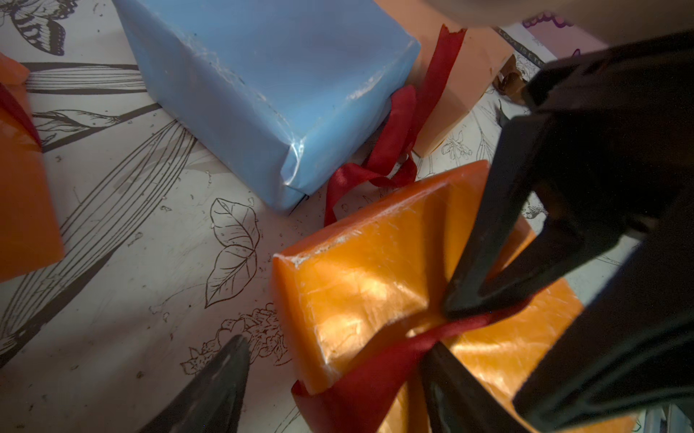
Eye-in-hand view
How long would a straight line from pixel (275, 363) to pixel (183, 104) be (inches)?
6.2 in
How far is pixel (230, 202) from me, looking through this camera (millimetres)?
170 mm
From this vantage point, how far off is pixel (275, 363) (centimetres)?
14.4 cm
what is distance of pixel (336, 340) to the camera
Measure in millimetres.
87 mm
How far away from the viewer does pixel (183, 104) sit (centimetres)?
14.9 cm
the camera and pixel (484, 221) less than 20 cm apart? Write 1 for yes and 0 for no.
1
